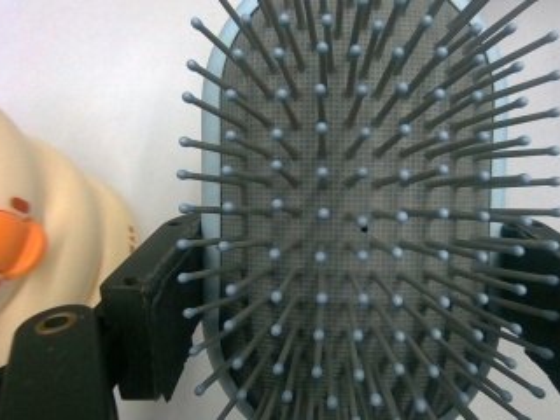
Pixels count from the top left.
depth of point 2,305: 12 centimetres.
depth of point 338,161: 8 centimetres.
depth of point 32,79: 26 centimetres.
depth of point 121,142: 23 centimetres.
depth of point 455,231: 7 centimetres.
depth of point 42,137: 24 centimetres.
